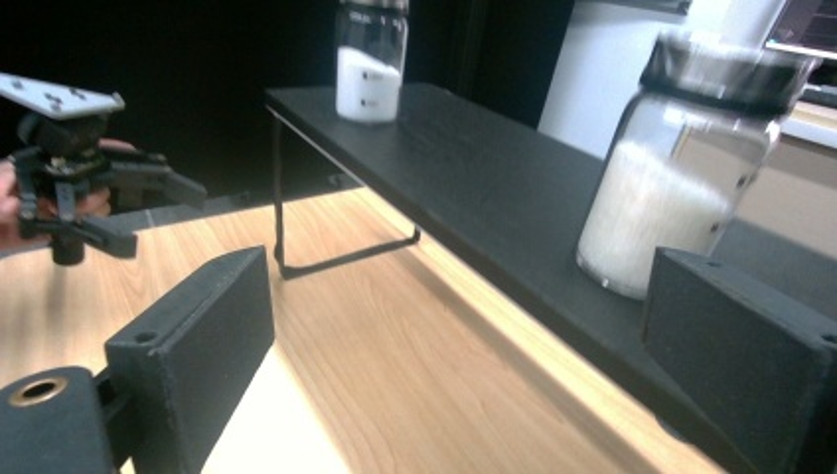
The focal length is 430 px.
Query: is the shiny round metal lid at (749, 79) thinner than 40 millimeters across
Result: yes
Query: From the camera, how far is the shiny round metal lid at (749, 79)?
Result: 7.2 inches
